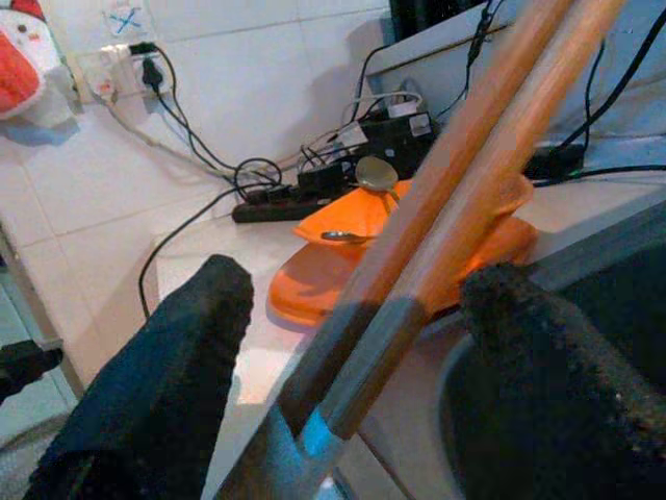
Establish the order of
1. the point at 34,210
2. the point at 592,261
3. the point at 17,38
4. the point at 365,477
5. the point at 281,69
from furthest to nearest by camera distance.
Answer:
the point at 281,69 → the point at 34,210 → the point at 17,38 → the point at 592,261 → the point at 365,477

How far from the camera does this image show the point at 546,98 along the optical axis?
98 mm

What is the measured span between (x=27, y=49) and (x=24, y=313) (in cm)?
43.0

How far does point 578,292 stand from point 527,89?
247 mm

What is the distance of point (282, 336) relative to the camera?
0.315 metres

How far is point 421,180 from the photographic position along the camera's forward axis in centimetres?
10.5

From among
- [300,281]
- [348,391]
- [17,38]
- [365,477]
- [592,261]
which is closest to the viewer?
[348,391]

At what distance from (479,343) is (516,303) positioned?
0.045 ft

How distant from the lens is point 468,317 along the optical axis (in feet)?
0.313

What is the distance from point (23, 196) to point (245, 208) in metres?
0.367

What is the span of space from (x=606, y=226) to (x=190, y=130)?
0.676 metres

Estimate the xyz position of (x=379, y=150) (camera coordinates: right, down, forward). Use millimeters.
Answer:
(83, -169, 742)

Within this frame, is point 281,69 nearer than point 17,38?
No

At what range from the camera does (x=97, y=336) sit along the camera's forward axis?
77.4 centimetres

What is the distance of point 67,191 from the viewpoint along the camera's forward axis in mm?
710

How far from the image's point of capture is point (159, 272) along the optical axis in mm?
566

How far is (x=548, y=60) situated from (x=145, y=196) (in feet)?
2.541

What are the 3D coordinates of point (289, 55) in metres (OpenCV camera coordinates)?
(-0.086, -0.379, 0.828)

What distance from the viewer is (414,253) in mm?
101

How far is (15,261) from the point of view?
0.698 m

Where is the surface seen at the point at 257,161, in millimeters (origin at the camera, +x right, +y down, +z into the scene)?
(-150, -166, 830)

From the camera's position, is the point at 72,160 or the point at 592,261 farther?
the point at 72,160
